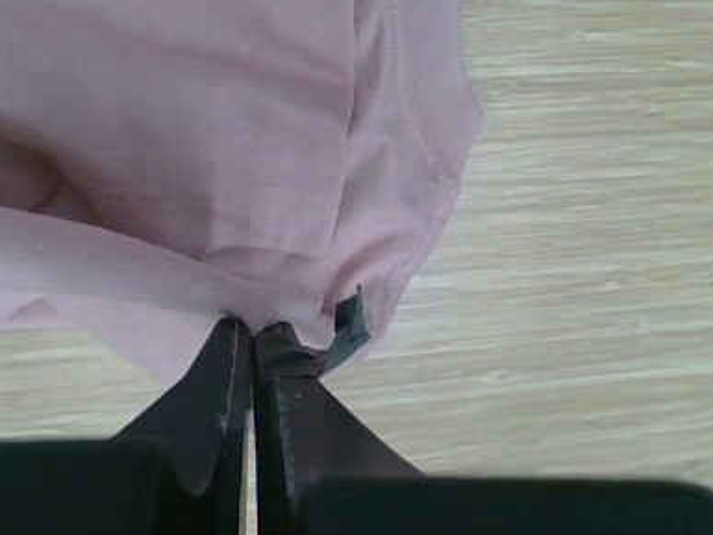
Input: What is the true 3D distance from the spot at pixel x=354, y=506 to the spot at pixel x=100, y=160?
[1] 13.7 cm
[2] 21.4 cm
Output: [2] 21.4 cm
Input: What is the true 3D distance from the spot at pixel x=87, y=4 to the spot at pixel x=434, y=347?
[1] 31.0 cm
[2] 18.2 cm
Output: [2] 18.2 cm
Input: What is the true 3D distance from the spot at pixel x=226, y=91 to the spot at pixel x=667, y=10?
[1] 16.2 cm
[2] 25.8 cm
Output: [1] 16.2 cm
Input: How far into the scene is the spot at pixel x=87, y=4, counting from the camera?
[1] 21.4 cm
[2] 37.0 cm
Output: [1] 21.4 cm
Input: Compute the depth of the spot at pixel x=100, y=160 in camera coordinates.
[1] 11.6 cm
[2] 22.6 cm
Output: [2] 22.6 cm
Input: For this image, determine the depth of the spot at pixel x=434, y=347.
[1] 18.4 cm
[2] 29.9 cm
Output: [2] 29.9 cm
